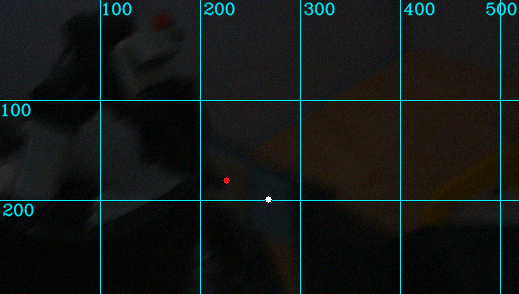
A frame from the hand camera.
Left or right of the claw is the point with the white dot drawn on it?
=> right
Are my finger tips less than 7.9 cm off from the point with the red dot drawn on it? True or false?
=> False
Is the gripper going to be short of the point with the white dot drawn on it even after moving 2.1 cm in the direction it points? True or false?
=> True
